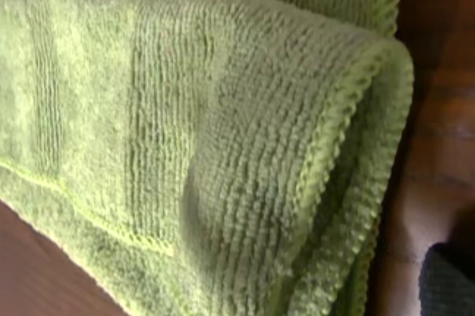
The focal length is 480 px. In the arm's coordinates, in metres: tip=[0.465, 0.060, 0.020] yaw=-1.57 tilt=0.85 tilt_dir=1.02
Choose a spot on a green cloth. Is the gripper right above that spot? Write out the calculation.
Green cloth: pixel (178, 56)
Going straight down, the gripper lands at: (197, 277)
Error right in the image ~ -0.020 m
Error up in the image ~ 0.046 m
Image right, in the arm's axes = (cos(yaw), sin(yaw)) = (cos(-1.57), sin(-1.57)) = (0.001, -1.000)
Image up, in the arm's axes = (-sin(yaw), cos(yaw)) = (1.000, 0.001)
Move = error right * image right + error up * image up = -0.020 * (0.001, -1.000) + 0.046 * (1.000, 0.001) = (0.046, 0.020) m
New position = tip + move = (0.465, 0.060) + (0.046, 0.020) = (0.511, 0.080) m
Length of the move = sqrt(0.046**2 + 0.020**2) = 0.050 m
Lined up (within 0.02 m)? 0.050 >= 0.02, so no
